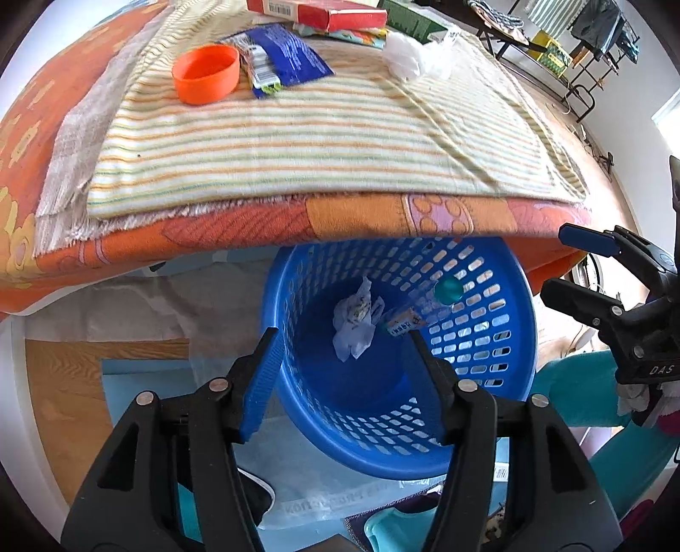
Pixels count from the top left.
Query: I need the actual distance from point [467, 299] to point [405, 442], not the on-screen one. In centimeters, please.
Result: 18 centimeters
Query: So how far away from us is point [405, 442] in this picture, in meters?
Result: 0.20 meters
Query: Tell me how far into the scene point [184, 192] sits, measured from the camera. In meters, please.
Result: 0.11 meters
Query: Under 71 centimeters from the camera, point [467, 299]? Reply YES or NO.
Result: YES
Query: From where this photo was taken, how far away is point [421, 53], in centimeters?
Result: 16 centimeters
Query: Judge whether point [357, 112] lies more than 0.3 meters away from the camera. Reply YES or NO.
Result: NO
